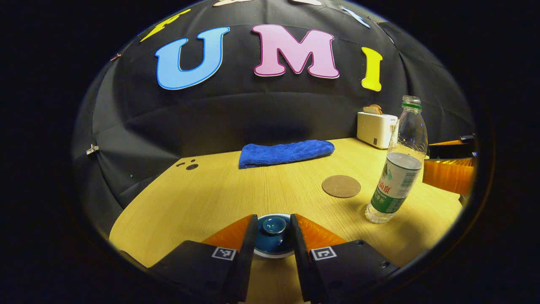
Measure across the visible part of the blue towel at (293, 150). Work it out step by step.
Actual span ≈ 35.0 cm
Endpoints: (240, 157), (333, 145)
Apparent span = sqrt((333 - 240)^2 + (157 - 145)^2) = 94 px
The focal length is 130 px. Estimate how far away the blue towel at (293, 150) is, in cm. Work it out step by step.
Depth = focal length * actual span / apparent span = 130 * 35.0 / 94 = 48.4 cm
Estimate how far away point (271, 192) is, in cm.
29.7
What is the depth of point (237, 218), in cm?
22.0
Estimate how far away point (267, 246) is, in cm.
10.5
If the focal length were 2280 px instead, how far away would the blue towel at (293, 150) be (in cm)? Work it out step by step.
Depth = focal length * actual span / apparent span = 2280 * 35.0 / 94 = 848.9 cm
